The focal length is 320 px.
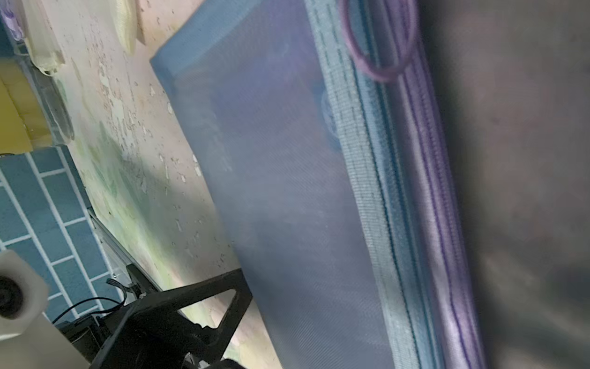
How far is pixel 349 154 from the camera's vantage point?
98mm

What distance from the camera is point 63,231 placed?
0.68 meters

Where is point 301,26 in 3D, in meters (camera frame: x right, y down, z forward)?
(0.003, -0.042, 0.100)

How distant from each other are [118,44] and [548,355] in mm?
304

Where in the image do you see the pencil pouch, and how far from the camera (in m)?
[284,229], 0.145 m

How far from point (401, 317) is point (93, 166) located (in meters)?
0.52

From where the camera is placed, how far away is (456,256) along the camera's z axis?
8.7 centimetres

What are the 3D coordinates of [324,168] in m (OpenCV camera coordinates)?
(0.011, -0.005, 0.110)

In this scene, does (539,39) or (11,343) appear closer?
(539,39)

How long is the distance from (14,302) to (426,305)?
0.17 metres

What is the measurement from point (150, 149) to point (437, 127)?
0.859 ft

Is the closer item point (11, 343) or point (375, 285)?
point (375, 285)

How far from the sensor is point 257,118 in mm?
135

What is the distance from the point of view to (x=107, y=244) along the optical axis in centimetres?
67.0

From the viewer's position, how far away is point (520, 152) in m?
0.07

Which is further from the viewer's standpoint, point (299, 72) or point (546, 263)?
point (299, 72)

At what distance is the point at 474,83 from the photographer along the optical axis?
78 millimetres

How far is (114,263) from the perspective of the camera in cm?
68.3
